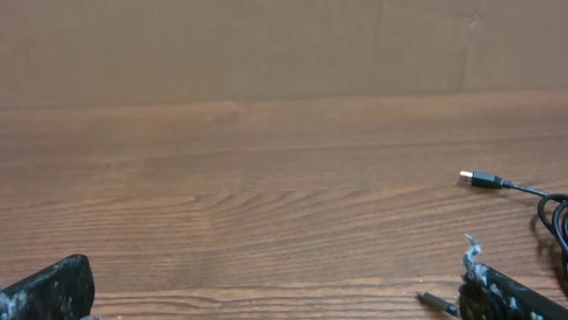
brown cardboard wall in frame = yes
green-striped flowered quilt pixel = not in this picture
